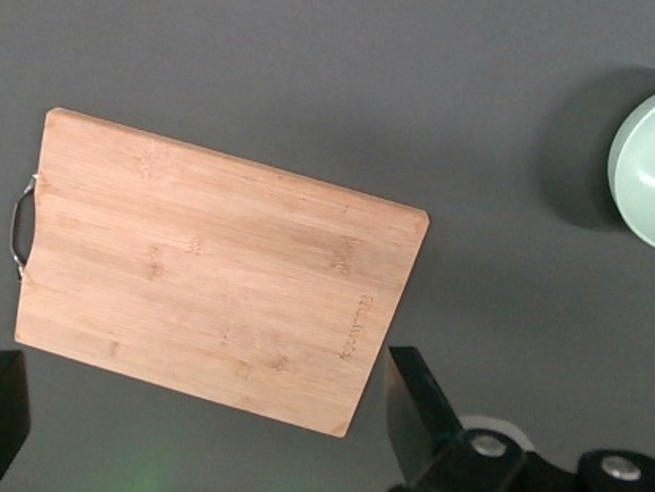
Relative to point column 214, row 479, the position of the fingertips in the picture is higher.
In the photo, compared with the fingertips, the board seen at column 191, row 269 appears higher.
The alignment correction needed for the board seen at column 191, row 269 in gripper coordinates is 0.040 meters left and 0.070 meters down.
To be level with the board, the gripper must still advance 0.373 meters.
